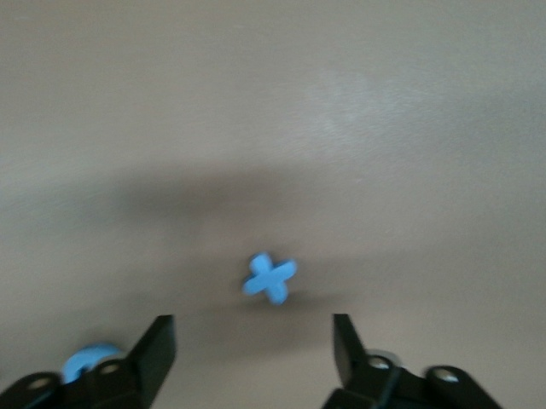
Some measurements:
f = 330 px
distance from camera to the spot at (288, 200): 183 mm
viewer distance to the spot at (289, 225): 185 mm
point-to-point distance the spot at (289, 225)–the spot at (270, 295): 42 mm
measured depth of the spot at (270, 295): 190 mm
